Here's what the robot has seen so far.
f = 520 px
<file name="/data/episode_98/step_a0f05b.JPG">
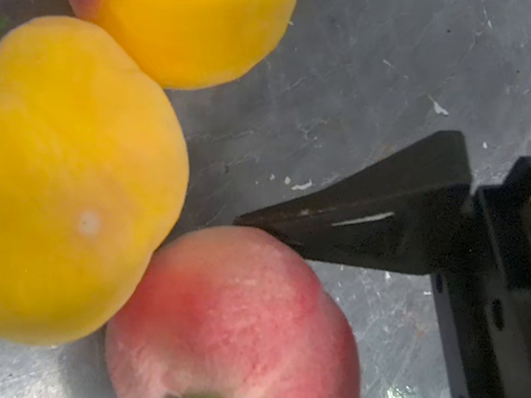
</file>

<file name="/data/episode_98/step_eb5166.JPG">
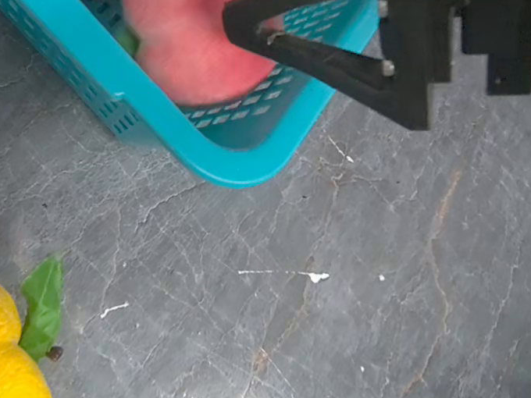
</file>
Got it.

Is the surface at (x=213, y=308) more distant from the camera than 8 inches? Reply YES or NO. YES
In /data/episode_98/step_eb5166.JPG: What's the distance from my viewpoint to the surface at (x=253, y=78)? It's roughly 8.7 inches from the lens.
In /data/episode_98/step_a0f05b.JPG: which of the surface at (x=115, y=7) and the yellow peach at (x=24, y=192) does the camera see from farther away The surface at (x=115, y=7), I'd say.
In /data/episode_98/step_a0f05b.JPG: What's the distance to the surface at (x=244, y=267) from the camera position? 5.9 inches.
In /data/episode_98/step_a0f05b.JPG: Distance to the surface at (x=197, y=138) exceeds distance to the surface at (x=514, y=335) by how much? It's 2.5 inches deeper.
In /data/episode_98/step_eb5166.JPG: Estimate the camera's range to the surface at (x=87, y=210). It's about 10.4 inches away.
